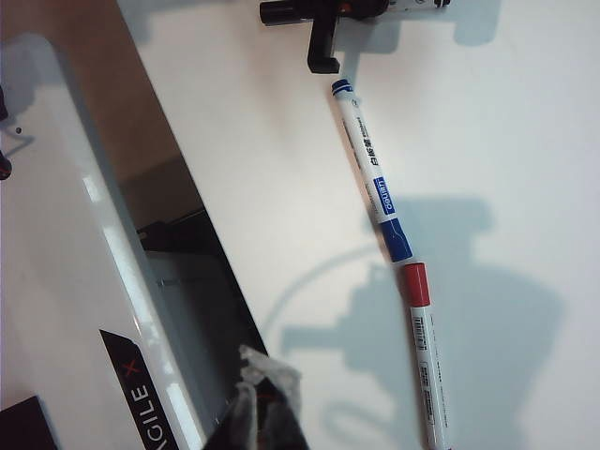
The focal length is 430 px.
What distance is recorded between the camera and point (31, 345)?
0.371 metres

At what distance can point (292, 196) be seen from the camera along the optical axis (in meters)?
0.344

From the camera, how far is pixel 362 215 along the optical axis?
33.6cm

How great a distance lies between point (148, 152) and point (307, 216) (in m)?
0.929

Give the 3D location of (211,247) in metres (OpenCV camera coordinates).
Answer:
(-0.220, 0.055, 0.998)

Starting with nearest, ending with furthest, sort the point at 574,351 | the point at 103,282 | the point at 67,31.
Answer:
the point at 574,351, the point at 103,282, the point at 67,31

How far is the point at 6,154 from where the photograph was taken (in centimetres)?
38.0

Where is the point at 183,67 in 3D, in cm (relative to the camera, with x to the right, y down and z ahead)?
(-10.2, -13.0, 35.9)

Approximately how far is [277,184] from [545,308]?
0.223 metres

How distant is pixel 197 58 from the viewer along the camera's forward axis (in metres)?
0.357

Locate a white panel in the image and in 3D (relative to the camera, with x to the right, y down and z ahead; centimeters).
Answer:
(113, 310), at (-16.2, 7.4, 36.3)

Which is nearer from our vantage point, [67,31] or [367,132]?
[367,132]

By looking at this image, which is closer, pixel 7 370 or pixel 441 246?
pixel 441 246

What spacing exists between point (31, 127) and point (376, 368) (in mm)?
359

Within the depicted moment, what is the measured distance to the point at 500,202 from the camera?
32.2 centimetres

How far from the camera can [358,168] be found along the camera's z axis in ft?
1.081

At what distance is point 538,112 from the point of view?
0.319 metres

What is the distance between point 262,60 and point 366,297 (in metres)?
0.209
